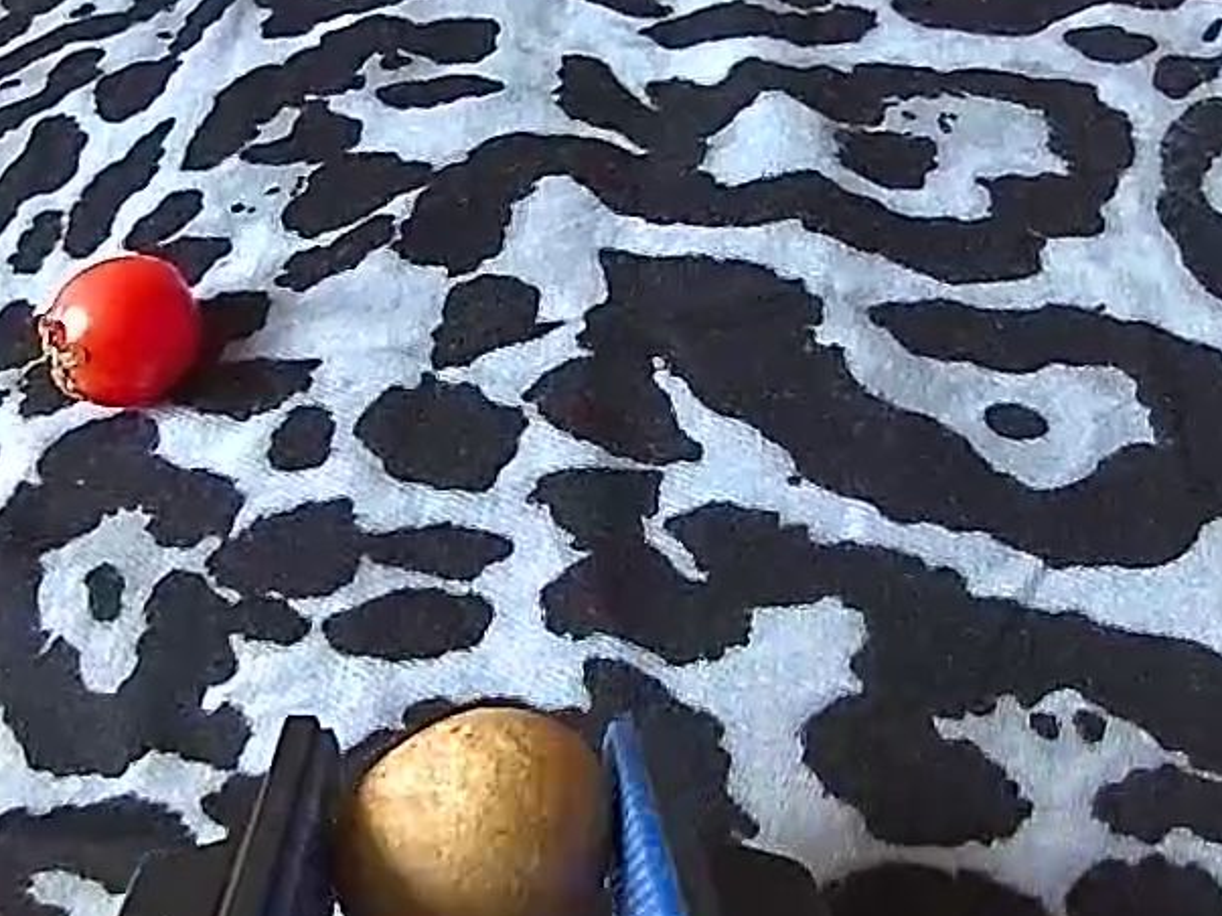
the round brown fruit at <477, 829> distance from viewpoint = 11 centimeters
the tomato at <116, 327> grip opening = 3 centimeters
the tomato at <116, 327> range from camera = 21 centimeters
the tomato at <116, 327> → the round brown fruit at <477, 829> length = 13 centimeters
